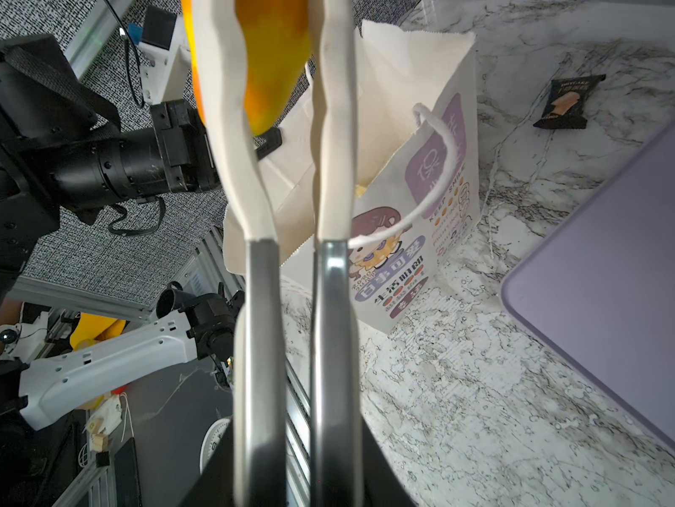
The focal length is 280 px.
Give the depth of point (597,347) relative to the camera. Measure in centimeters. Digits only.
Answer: 34.2
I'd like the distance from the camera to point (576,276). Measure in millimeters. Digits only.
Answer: 367
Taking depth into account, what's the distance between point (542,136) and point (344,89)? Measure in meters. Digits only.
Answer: 0.478
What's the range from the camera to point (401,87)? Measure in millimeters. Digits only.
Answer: 274
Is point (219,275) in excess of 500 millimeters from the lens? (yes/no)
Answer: Yes
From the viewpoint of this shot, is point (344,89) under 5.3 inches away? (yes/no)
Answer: Yes
